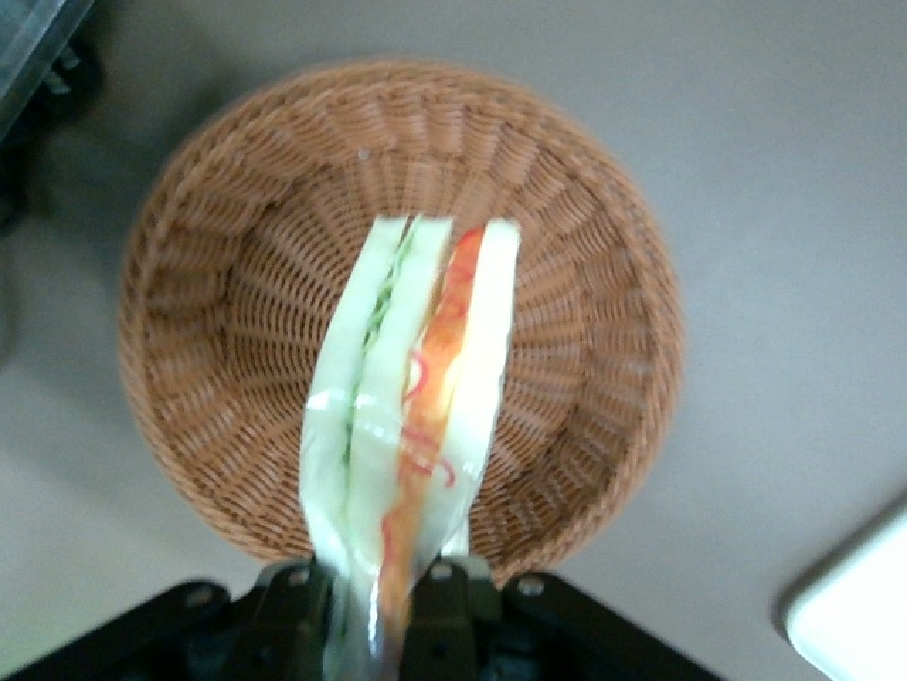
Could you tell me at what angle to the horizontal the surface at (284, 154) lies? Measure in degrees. 62 deg
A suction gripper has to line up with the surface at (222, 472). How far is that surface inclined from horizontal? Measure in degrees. 60 deg
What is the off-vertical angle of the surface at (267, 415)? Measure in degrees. 88 deg
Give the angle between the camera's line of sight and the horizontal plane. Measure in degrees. 73 deg
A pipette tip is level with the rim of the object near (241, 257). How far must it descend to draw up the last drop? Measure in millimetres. 46 millimetres
